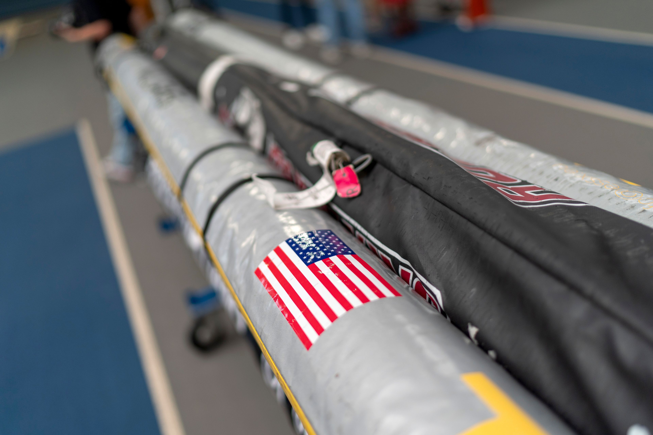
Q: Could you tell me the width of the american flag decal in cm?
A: 15.0
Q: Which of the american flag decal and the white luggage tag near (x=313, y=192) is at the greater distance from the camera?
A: white luggage tag
